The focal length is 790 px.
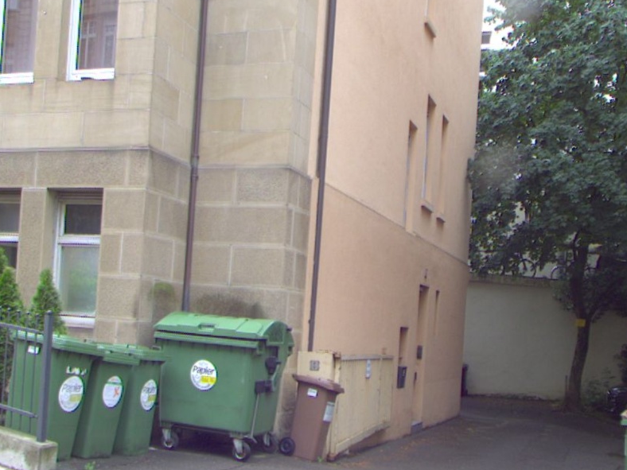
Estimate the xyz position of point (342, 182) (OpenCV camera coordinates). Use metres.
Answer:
(0.40, -0.68, 11.03)

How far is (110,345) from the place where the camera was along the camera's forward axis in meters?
8.51

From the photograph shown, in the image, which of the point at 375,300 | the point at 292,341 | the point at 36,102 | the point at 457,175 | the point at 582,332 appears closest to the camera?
the point at 292,341

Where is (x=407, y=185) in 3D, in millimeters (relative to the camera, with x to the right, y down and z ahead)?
(1755, -863, 14845)

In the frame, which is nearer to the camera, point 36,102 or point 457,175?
point 36,102

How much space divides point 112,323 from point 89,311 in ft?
1.74

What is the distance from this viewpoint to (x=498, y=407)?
23.4m

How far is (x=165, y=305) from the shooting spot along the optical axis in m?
8.96

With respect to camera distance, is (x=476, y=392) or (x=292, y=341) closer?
(x=292, y=341)

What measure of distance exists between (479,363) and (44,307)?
21596mm

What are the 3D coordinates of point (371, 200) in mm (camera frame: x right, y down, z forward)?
(902, -493, 12338)

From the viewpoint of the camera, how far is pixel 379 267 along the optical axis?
41.3ft

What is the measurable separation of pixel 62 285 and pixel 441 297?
32.4 feet

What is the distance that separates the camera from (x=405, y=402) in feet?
47.2

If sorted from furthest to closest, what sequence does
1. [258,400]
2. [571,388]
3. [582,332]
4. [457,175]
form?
[571,388] → [582,332] → [457,175] → [258,400]

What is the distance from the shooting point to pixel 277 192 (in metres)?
9.18

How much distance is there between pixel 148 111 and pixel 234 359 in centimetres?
282

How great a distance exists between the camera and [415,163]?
1499 centimetres

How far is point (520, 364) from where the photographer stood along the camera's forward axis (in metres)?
26.8

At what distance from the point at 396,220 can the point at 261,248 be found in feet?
16.6

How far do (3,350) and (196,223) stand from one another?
306cm

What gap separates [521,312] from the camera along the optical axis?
88.5 feet

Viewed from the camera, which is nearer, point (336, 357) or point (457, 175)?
point (336, 357)
